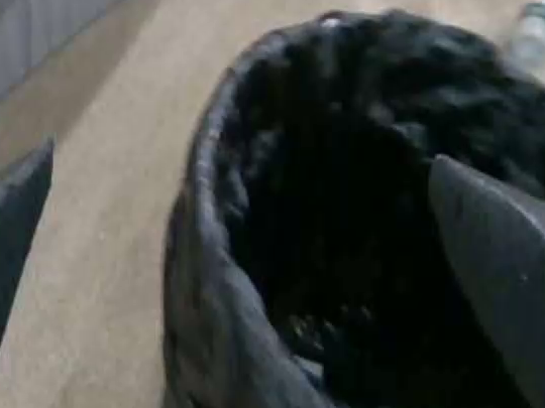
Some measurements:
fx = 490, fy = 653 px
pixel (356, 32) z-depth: 36 cm
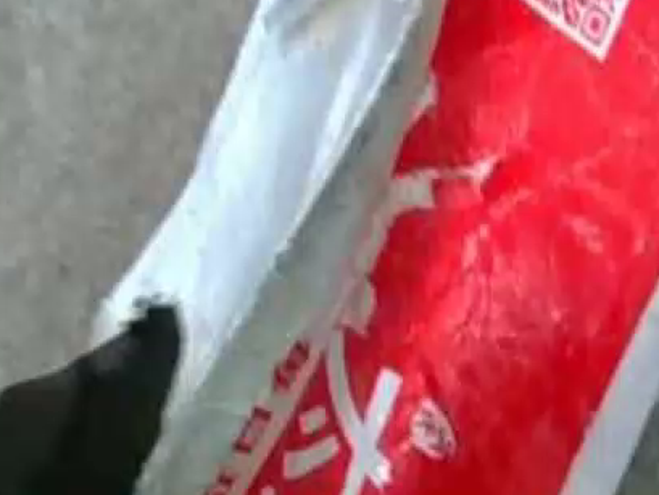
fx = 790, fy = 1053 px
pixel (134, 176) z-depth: 17 cm
